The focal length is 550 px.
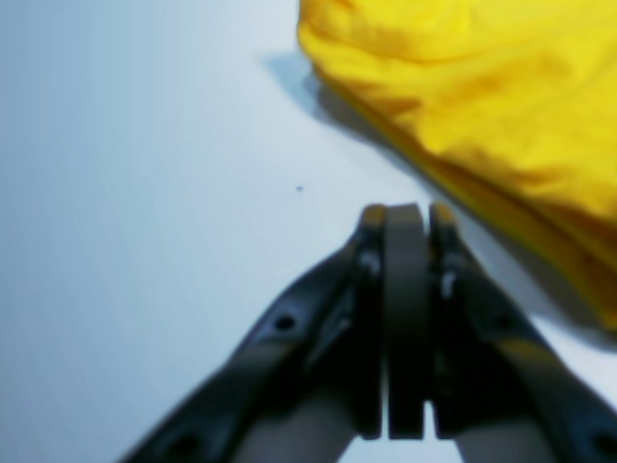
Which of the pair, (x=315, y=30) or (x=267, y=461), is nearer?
(x=267, y=461)

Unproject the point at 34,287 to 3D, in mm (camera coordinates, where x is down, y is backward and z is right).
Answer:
(24, -250, -113)

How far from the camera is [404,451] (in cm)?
17.7

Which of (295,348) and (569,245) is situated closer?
(295,348)

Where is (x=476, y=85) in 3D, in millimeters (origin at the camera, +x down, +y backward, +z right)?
(-68, -249, 79)

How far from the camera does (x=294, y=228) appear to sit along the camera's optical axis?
23.8 centimetres

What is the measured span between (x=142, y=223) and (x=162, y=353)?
66 millimetres

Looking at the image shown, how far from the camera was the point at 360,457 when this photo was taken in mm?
179

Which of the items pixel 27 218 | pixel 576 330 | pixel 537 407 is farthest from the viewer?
pixel 27 218

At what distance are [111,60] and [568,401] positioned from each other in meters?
0.33

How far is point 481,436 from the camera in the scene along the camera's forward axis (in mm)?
81

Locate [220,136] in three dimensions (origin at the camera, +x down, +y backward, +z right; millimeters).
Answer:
(-46, -281, -41)

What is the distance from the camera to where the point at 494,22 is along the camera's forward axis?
27.4 cm

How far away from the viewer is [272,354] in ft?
0.26

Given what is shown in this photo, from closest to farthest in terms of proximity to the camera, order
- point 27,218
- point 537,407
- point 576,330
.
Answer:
point 537,407 → point 576,330 → point 27,218

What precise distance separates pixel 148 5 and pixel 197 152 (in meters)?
0.14

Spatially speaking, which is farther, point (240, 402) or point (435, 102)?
point (435, 102)

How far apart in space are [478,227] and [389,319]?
0.16 meters

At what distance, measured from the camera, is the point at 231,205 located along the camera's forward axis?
0.829 feet

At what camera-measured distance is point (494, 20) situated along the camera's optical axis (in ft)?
0.90

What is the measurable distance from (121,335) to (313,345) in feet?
0.53

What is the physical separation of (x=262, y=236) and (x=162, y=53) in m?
0.15

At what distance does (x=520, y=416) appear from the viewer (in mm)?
66
